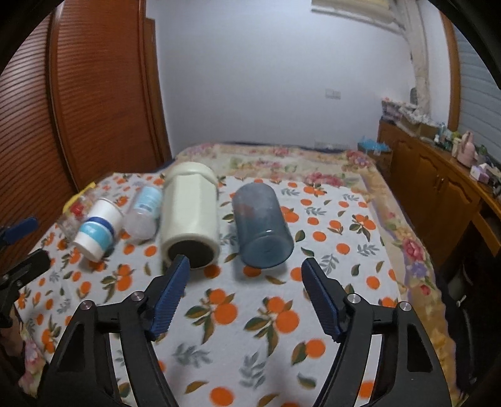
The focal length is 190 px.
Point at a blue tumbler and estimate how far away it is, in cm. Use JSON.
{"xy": [261, 229], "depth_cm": 20.1}
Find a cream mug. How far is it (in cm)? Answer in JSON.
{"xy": [190, 215], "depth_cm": 20.3}
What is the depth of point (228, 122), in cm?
207.2
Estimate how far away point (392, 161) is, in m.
1.425
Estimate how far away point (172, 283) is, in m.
0.085
